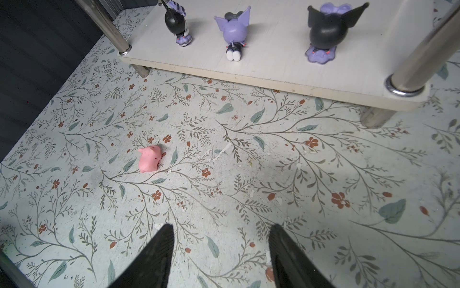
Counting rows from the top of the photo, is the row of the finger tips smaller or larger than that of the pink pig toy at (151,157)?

larger

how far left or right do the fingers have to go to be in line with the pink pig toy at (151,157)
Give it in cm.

left: 11.3 cm

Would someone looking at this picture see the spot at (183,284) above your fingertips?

no

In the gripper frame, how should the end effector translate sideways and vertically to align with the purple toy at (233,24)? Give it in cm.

right: 2.1 cm, then up: 12.1 cm

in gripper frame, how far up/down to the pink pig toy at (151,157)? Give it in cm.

down: 5.7 cm

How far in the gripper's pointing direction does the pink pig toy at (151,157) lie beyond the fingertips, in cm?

16.6 cm

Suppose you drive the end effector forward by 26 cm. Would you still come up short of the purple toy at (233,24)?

no

